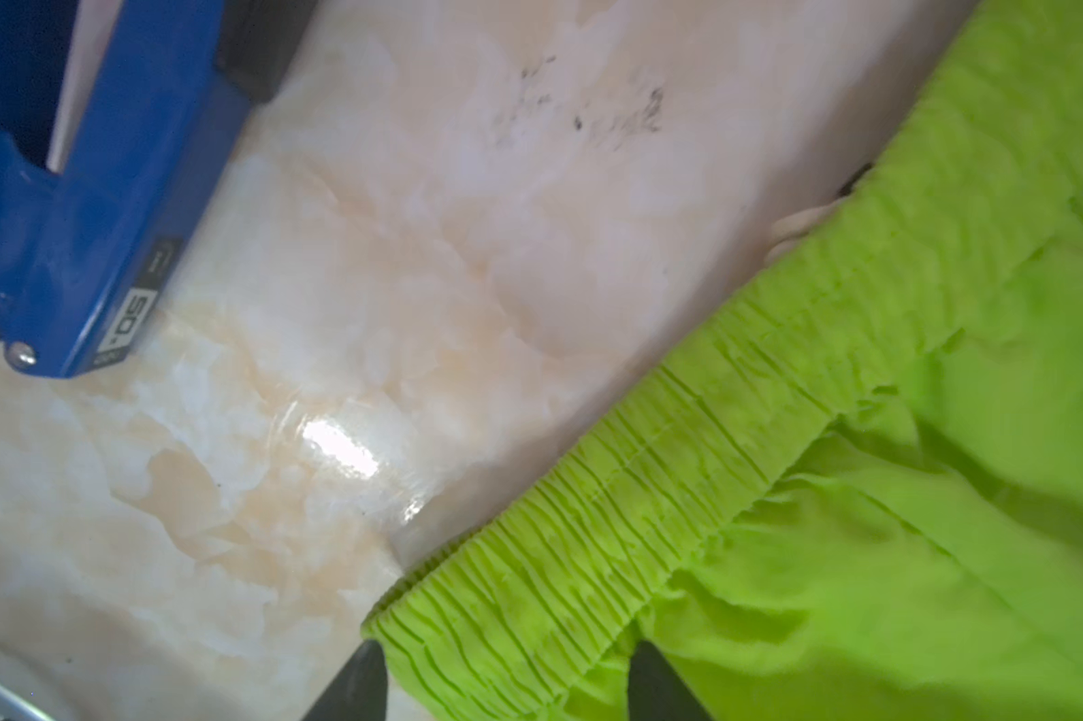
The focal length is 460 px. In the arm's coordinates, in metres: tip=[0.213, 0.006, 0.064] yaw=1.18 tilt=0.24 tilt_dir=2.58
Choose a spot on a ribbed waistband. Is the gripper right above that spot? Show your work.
Ribbed waistband: at (500, 622)
Where the gripper would land: (496, 573)
Gap right in the picture ≈ 0.001 m
Gap up in the picture ≈ -0.011 m
Picture right, in the arm's axes = (cos(yaw), sin(yaw)) = (cos(1.18), sin(1.18)) = (0.381, 0.925)
Picture up, in the arm's axes = (-sin(yaw), cos(yaw)) = (-0.925, 0.381)
Move = gap right · picture right + gap up · picture up = 0.001 · (0.381, 0.925) + (-0.011) · (-0.925, 0.381) = (0.011, -0.003) m
New position = tip + move = (0.213, 0.006) + (0.011, -0.003) = (0.224, 0.003) m
Length of the move = √(0.011² + (-0.003)²) = 0.011 m
Lined up (within 0.02 m)? 0.011 < 0.02, so yes
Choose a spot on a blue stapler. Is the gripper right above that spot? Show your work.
Blue stapler: at (55, 208)
Where the gripper would land: (496, 573)
Gap right in the picture ≈ -0.102 m
Gap up in the picture ≈ 0.090 m
Picture right, in the arm's axes = (cos(yaw), sin(yaw)) = (cos(1.18), sin(1.18)) = (0.381, 0.925)
Picture up, in the arm's axes = (-sin(yaw), cos(yaw)) = (-0.925, 0.381)
Move = gap right · picture right + gap up · picture up = -0.102 · (0.381, 0.925) + 0.090 · (-0.925, 0.381) = (-0.122, -0.060) m
New position = tip + move = (0.213, 0.006) + (-0.122, -0.060) = (0.091, -0.054) m
Length of the move = √((-0.122)² + (-0.060)²) = 0.136 m
Lined up (within 0.02 m)? 0.136 ≥ 0.02, so no
